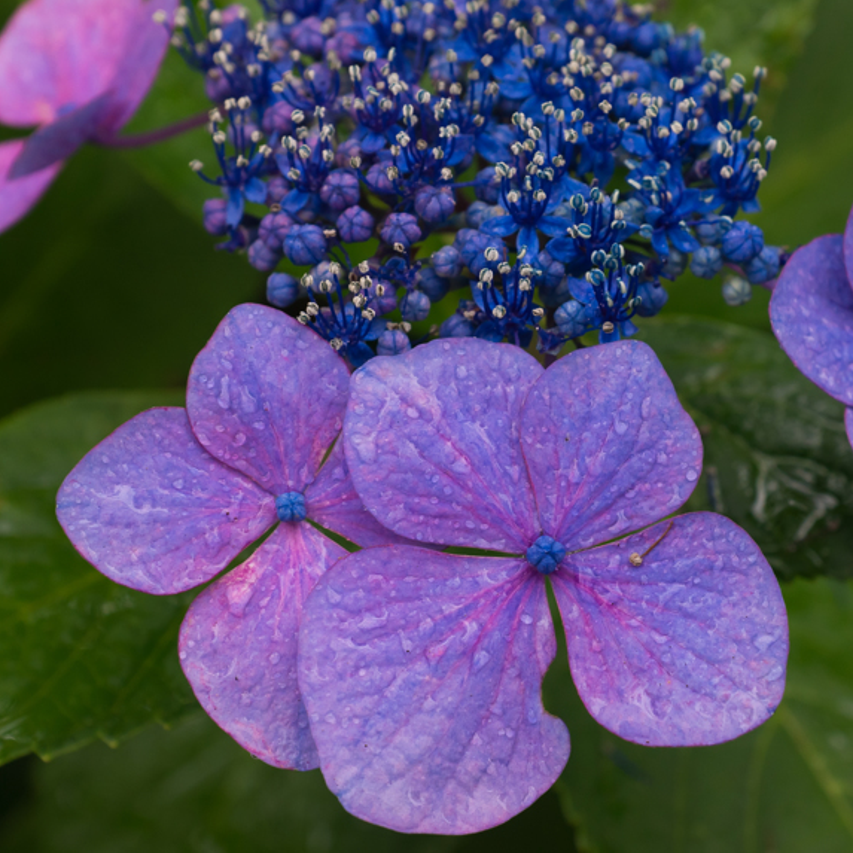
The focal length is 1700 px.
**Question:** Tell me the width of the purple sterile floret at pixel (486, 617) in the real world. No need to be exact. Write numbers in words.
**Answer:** four centimetres

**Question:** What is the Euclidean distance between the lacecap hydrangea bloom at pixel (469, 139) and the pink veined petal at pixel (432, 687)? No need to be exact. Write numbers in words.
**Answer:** five centimetres

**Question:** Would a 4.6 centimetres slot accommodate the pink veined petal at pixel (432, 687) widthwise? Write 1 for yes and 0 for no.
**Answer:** 1

